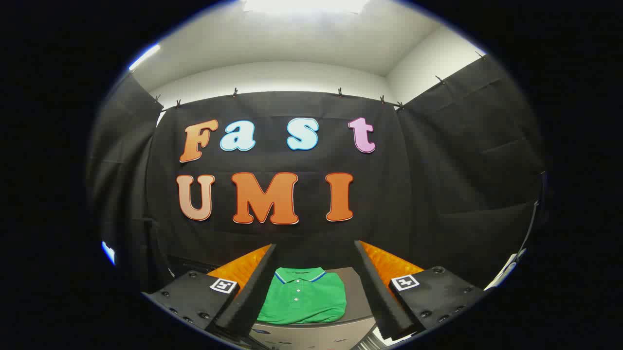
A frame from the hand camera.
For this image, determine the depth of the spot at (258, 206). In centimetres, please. Roughly 86.7 cm.
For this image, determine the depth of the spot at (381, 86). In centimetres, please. Roughly 201.6 cm.
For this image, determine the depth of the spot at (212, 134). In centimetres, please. Roughly 88.3 cm.
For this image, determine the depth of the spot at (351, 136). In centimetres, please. Roughly 112.1 cm.
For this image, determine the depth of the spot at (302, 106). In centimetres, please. Roughly 108.7 cm.
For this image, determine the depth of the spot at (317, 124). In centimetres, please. Roughly 107.8 cm.
